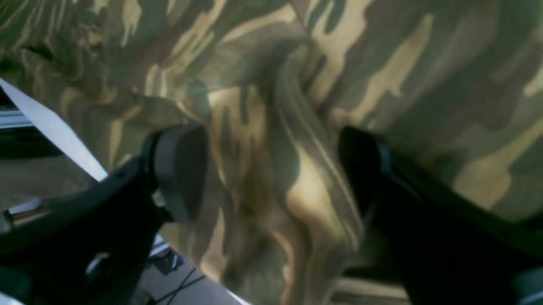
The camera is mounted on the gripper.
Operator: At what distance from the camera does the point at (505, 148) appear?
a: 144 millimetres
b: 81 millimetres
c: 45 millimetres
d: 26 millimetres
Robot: b
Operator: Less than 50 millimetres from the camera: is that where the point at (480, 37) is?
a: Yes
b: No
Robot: b
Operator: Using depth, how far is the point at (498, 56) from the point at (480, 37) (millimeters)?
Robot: 10 millimetres.
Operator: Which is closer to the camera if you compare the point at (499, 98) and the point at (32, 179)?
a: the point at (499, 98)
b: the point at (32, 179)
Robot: a
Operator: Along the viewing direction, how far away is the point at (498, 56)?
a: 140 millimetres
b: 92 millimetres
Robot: b
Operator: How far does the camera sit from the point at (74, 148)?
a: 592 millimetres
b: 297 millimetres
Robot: b
